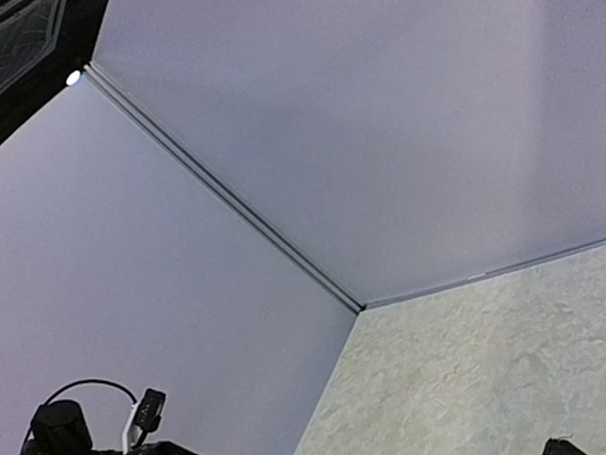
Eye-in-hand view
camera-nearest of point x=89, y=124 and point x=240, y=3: point x=240, y=3
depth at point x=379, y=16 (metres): 0.595
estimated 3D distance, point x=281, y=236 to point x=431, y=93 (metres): 0.587
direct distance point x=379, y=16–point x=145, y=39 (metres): 0.510
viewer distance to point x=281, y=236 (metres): 1.131
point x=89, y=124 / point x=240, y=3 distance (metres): 0.497
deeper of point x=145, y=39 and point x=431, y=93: point x=145, y=39
